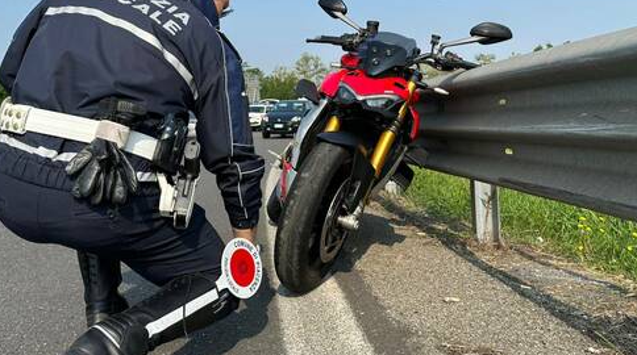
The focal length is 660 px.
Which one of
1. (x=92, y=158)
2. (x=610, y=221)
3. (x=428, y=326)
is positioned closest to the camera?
(x=92, y=158)

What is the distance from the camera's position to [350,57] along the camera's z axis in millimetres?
4344

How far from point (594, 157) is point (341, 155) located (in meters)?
1.35

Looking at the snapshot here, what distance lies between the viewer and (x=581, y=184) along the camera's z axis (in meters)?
2.73

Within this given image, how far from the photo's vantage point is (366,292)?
12.1 feet

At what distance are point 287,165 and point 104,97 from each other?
2.21 meters

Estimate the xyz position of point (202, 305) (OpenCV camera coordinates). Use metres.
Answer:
(-0.42, 0.46, 2.40)

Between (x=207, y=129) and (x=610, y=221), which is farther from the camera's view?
(x=610, y=221)

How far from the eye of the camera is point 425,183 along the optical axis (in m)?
8.65

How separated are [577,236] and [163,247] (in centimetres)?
346

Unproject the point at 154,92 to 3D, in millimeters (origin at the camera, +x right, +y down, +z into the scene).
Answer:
(-559, -290, 2259)

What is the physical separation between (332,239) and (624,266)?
177 cm

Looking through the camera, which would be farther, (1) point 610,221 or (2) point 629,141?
(1) point 610,221

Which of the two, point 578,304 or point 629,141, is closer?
point 629,141

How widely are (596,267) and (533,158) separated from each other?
124 centimetres

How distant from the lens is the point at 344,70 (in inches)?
169

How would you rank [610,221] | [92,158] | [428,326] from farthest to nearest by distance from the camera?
[610,221] → [428,326] → [92,158]

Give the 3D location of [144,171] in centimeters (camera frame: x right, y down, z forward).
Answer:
(-60, -2, 228)

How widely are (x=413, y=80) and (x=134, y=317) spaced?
2399 mm

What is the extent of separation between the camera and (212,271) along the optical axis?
98.7 inches

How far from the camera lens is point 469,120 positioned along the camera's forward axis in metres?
4.14

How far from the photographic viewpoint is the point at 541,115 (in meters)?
3.13

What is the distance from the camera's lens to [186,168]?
2.38 m
